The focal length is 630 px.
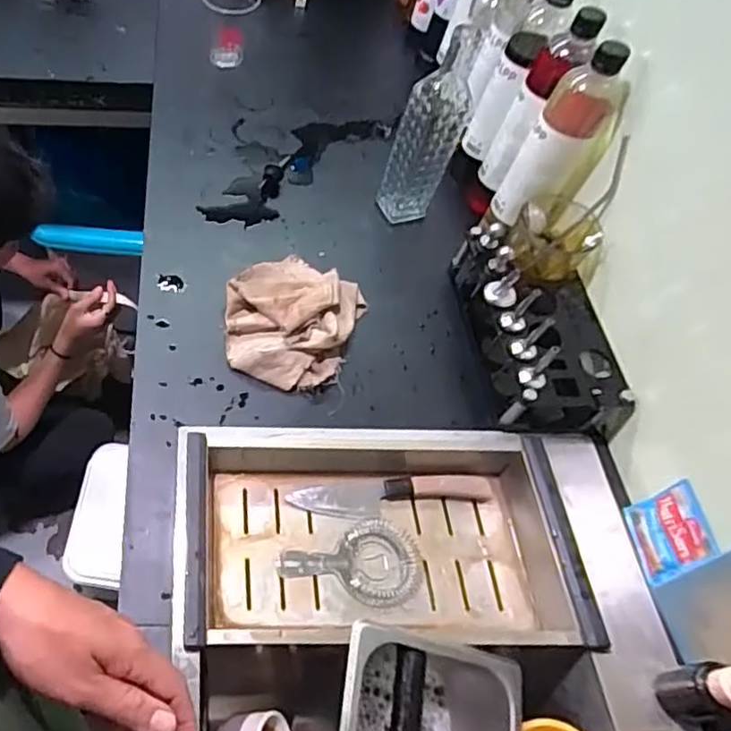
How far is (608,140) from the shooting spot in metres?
0.764

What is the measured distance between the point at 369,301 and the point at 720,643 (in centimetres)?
45.2

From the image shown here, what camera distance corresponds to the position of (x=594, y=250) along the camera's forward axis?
0.771m

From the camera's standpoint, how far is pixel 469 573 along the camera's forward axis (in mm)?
707

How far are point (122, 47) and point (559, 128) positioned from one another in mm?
704

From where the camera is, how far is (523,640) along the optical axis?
2.069ft

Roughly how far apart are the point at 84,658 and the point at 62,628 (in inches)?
0.88

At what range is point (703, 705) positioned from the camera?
0.602 metres

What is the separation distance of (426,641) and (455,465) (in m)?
0.219

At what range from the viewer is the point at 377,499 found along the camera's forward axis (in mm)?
716

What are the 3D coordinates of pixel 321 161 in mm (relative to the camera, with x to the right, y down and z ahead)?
(-75, -305, 925)

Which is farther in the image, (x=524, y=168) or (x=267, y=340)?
(x=524, y=168)

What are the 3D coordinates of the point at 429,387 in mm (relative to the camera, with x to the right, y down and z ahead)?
(60, 22, 768)

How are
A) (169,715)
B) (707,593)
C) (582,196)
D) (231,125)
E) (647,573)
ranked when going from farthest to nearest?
1. (231,125)
2. (582,196)
3. (647,573)
4. (707,593)
5. (169,715)

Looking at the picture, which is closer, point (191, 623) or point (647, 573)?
point (191, 623)

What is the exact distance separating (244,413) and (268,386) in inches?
1.70

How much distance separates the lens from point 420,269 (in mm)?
869

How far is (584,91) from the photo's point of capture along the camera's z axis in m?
0.732

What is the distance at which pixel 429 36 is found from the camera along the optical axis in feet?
3.625

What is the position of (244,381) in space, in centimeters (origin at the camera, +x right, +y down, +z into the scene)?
(-14.4, 1.7, 70.6)

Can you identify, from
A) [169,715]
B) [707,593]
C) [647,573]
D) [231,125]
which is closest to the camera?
[169,715]

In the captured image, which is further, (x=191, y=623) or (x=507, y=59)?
(x=507, y=59)

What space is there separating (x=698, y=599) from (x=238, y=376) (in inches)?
18.00
